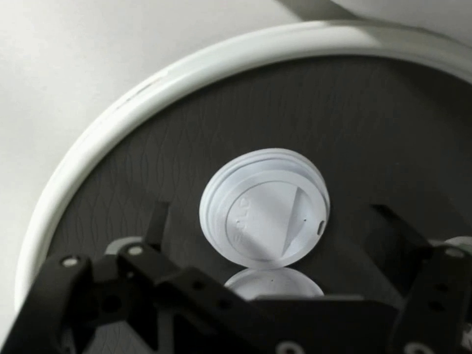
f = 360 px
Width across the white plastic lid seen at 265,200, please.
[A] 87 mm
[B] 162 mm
[A] 87 mm
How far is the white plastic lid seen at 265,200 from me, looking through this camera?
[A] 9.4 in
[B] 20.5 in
[A] 9.4 in
